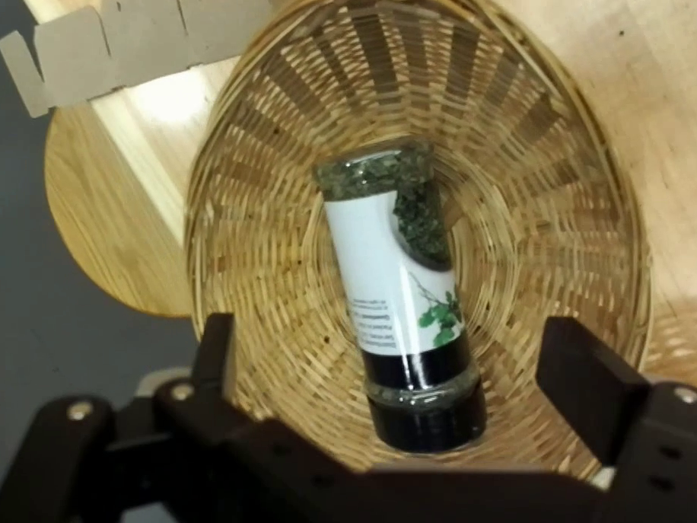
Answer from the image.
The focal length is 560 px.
Starting at the spice jar at (425,397) in the picture, would you move down or up to reach the brown basket at (361,73)?
A. down
B. up
Answer: B
Would the spice jar at (425,397) turn out too wide for fingers spreading to 2cm?
A. No
B. Yes
Answer: B
